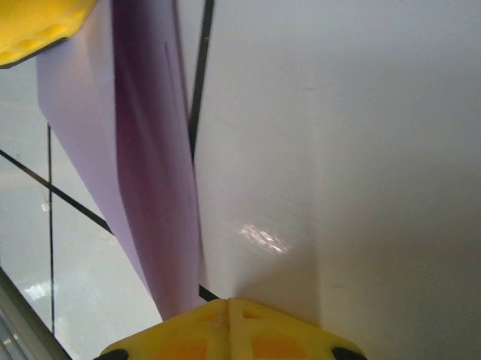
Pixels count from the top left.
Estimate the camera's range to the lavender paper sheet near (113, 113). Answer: I'd say 11.6 centimeters.
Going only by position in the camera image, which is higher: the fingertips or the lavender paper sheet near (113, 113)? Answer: The lavender paper sheet near (113, 113) is higher in the camera image.
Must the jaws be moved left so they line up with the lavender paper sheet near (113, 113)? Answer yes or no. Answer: Yes.
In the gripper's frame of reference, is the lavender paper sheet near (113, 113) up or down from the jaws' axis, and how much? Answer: Just 4.8 centimeters up.
